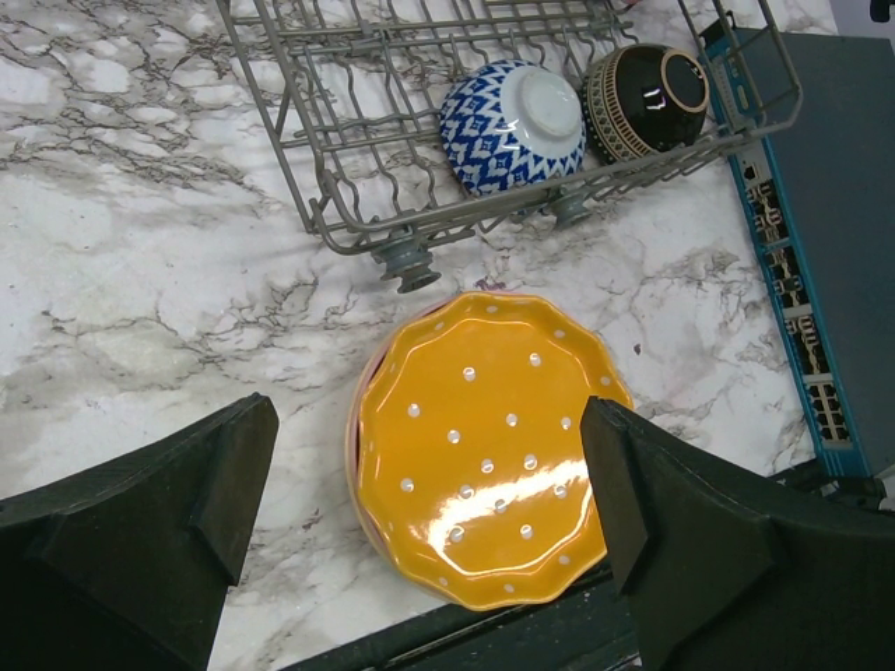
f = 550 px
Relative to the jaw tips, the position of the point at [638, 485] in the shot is lower.
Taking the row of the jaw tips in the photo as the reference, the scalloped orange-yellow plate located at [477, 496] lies below it.
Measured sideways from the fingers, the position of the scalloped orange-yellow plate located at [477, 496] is 2.3 centimeters right.
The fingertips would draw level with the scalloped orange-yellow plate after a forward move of 6.6 centimeters.
